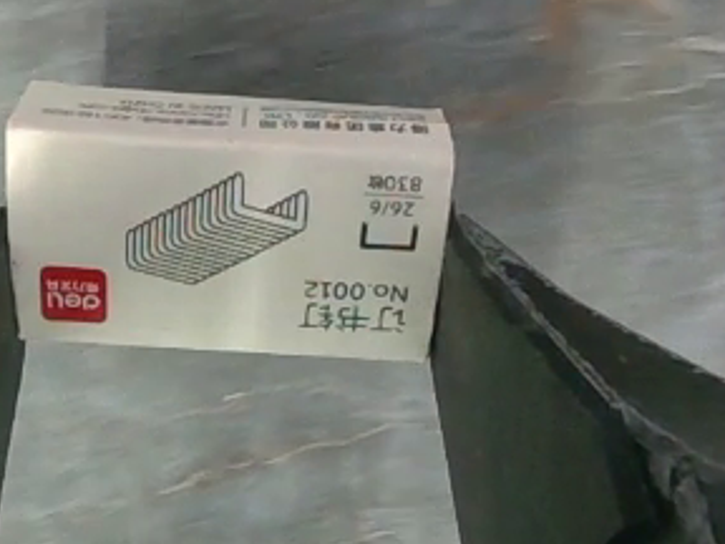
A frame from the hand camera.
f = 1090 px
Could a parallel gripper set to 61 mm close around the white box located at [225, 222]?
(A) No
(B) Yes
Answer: B
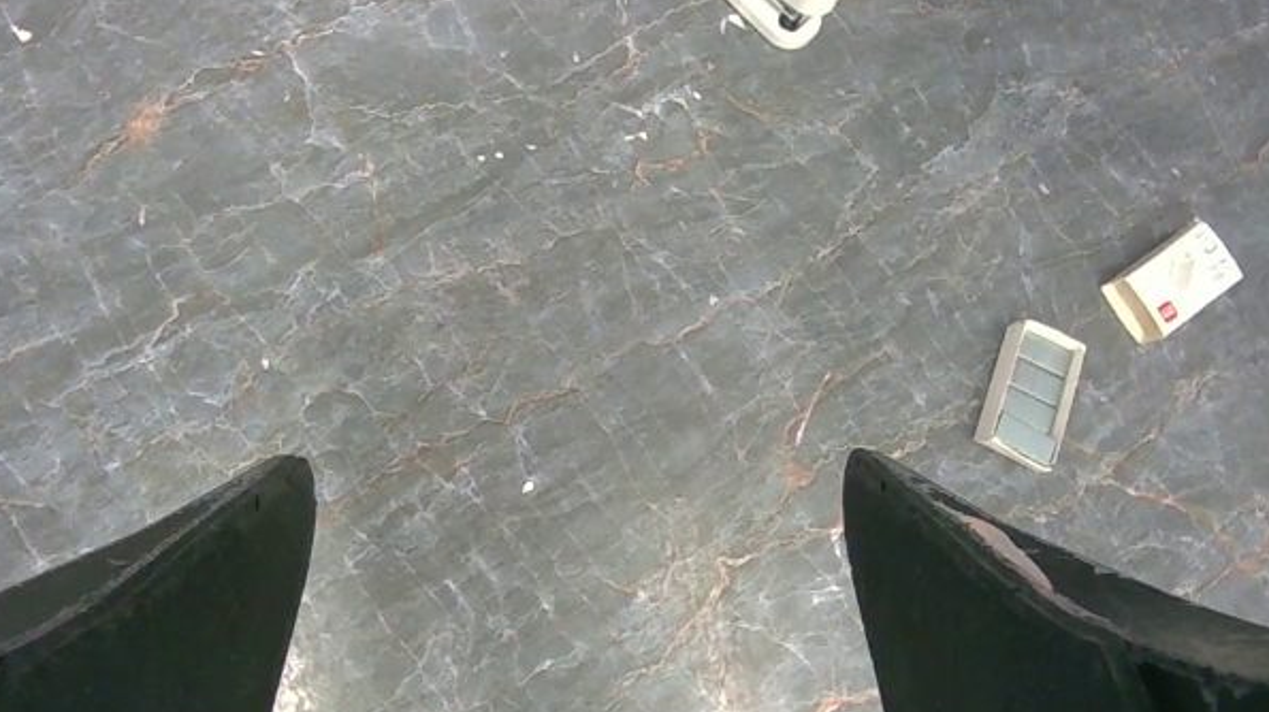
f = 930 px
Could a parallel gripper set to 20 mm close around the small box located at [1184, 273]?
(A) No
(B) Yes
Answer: A
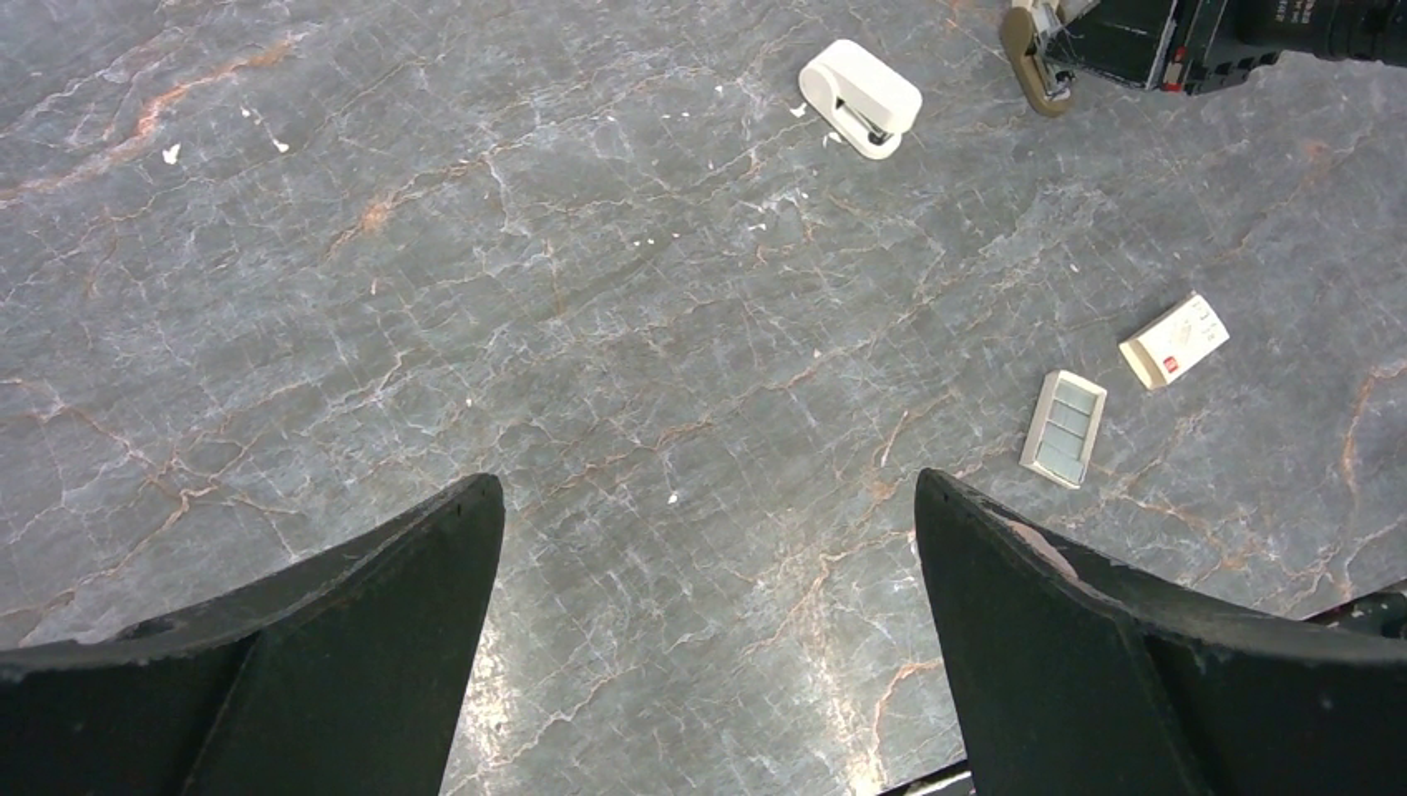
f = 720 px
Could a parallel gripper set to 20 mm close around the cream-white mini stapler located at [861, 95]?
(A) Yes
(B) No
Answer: B
